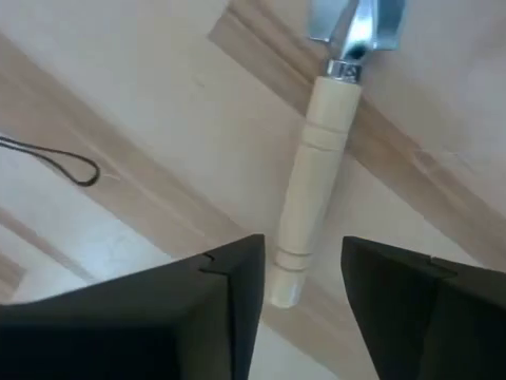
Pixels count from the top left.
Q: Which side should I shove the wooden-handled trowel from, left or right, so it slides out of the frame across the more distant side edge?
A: right
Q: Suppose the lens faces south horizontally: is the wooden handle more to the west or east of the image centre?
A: west
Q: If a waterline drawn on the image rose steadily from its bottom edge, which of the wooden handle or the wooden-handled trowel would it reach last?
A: the wooden-handled trowel
